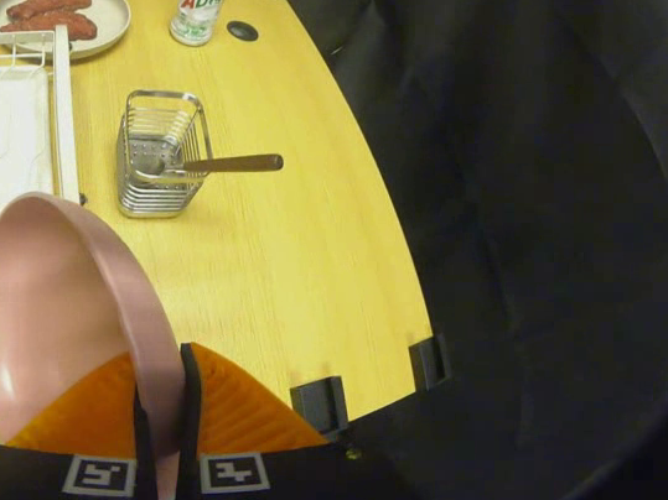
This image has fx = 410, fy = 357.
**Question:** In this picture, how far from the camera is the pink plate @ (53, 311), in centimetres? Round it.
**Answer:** Roughly 18 centimetres.

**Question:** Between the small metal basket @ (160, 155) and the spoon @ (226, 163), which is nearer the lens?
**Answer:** The spoon.

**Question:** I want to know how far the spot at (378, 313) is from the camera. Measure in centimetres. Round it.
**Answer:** Roughly 47 centimetres.

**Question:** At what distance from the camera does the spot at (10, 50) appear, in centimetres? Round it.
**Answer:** Roughly 31 centimetres.

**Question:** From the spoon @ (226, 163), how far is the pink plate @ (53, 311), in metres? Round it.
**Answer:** Roughly 0.17 metres.

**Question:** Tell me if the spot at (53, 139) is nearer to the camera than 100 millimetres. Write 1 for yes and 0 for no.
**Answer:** 0

